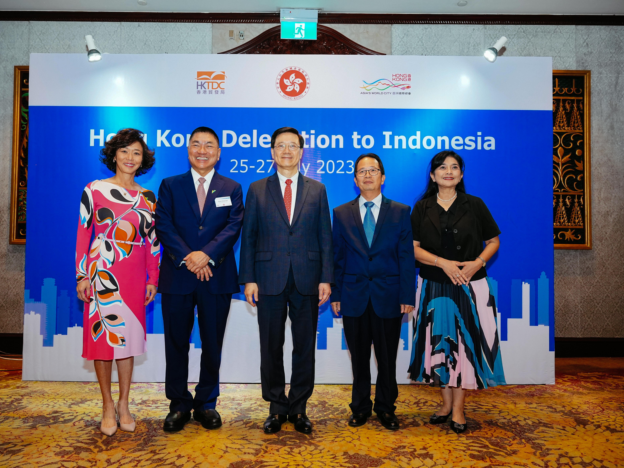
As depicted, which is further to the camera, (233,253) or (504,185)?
(504,185)

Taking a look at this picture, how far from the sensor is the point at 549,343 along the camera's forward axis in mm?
3725

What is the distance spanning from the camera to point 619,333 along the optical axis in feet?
15.8

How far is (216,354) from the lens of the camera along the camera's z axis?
8.57 ft

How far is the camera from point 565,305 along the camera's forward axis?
4811 mm

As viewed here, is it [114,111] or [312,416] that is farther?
[114,111]

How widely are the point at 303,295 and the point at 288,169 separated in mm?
797

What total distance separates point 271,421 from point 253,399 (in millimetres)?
756

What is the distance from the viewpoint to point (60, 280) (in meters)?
3.60

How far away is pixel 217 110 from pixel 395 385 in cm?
267

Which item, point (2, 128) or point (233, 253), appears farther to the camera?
point (2, 128)

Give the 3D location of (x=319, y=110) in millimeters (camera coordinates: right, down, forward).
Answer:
(67, -1098, 3736)

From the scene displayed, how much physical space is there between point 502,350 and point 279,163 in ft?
8.60

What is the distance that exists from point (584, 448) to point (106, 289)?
2917mm

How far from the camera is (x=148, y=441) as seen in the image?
2.43 m

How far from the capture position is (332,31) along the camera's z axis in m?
4.67

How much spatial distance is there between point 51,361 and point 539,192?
4523mm

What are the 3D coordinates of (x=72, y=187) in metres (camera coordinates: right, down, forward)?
(-2.10, -0.41, 3.63)

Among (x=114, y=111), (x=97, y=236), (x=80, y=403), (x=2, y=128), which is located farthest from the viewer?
(x=2, y=128)

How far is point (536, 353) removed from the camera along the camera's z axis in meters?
3.72

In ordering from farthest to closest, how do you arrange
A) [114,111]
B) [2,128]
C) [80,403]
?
[2,128] → [114,111] → [80,403]

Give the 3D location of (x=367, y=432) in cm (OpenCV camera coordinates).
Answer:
(34, 121, 257)

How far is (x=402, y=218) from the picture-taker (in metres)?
2.69
